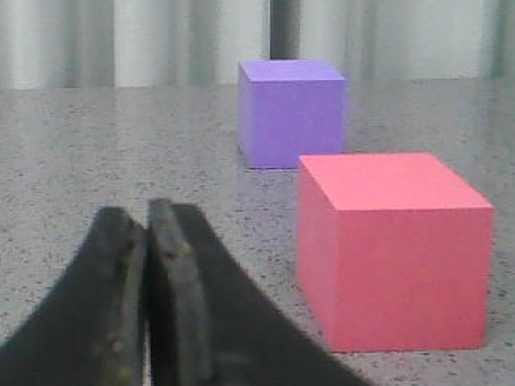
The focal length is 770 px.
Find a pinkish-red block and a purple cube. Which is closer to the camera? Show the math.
Pinkish-red block: at (391, 226), depth: about 29.1 cm
Purple cube: at (291, 101), depth: about 49.1 cm
Comparison: 29.1 < 49.1
Closer to the camera: pinkish-red block
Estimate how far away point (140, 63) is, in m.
0.71
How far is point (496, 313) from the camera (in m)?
0.33
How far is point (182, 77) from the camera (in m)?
0.73
